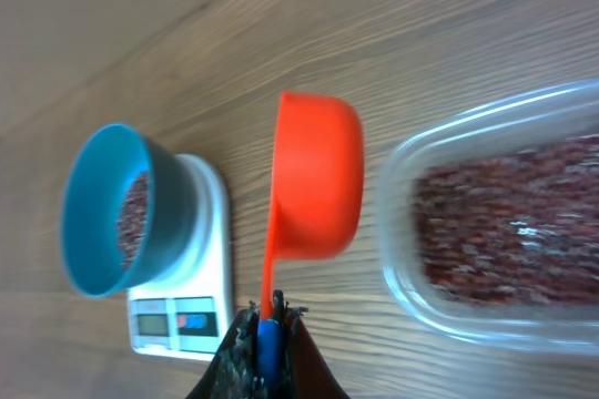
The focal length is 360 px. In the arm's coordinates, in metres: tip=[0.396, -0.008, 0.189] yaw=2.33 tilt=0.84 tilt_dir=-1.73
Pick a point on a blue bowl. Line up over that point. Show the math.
Blue bowl: at (120, 154)
Where the gripper would land: (408, 300)
Offset right in the picture ≈ -0.301 m
Offset up in the picture ≈ 0.141 m
Picture right, in the arm's axes = (cos(yaw), sin(yaw)) = (cos(2.33), sin(2.33)) = (-0.688, 0.725)
Picture up, in the arm's axes = (-sin(yaw), cos(yaw)) = (-0.725, -0.688)
Move = offset right * picture right + offset up * picture up = -0.301 * (-0.688, 0.725) + 0.141 * (-0.725, -0.688) = (0.105, -0.315) m
New position = tip + move = (0.396, -0.008) + (0.105, -0.315) = (0.501, -0.323) m
Distance to move = sqrt(0.105^2 + (-0.315)^2) = 0.332 m
Lined up to begin with (within 0.02 m)? 0.332 >= 0.02, so no
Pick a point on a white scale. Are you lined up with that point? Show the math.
White scale: at (179, 305)
Where the gripper would land: (408, 300)
Offset right in the picture ≈ -0.253 m
Offset up in the picture ≈ -0.019 m
Picture right, in the arm's axes = (cos(yaw), sin(yaw)) = (cos(2.33), sin(2.33)) = (-0.688, 0.725)
Picture up, in the arm's axes = (-sin(yaw), cos(yaw)) = (-0.725, -0.688)
Move = offset right * picture right + offset up * picture up = -0.253 * (-0.688, 0.725) + (-0.019) * (-0.725, -0.688) = (0.188, -0.170) m
New position = tip + move = (0.396, -0.008) + (0.188, -0.170) = (0.584, -0.178) m
Distance to move = sqrt(0.188^2 + (-0.170)^2) = 0.253 m
Lined up (within 0.02 m)? 0.253 >= 0.02, so no
